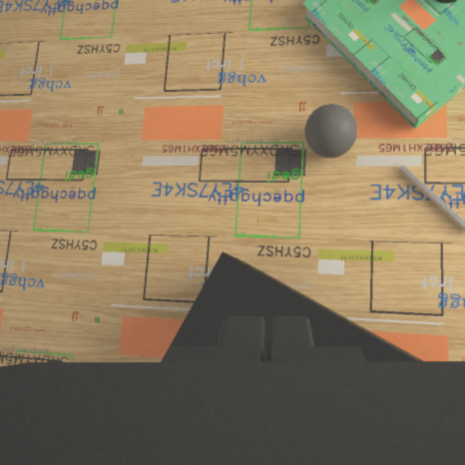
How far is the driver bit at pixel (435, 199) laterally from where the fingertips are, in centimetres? Maybe 13 centimetres to the right.
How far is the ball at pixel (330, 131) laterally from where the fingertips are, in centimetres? Maybe 5 centimetres to the right.
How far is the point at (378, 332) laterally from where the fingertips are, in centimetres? Maybe 9 centimetres to the right.
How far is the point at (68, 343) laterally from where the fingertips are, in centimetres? Maybe 18 centimetres to the left.
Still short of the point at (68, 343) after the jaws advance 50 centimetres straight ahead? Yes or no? no
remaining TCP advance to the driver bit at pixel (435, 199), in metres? Around 0.22 metres to go.
